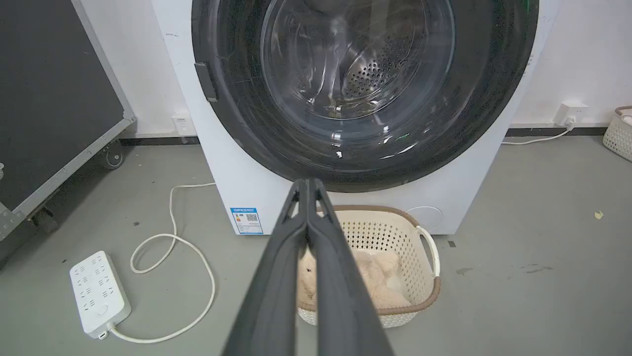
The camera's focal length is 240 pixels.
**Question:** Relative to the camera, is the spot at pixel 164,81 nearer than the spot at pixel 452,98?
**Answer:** No.

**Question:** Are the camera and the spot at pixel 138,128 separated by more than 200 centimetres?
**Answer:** No.

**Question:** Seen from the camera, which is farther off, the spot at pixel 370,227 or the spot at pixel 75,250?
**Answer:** spot at pixel 75,250

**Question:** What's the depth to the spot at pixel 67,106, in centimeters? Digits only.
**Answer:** 79.4

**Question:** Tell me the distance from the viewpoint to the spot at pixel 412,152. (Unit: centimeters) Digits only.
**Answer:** 44.2

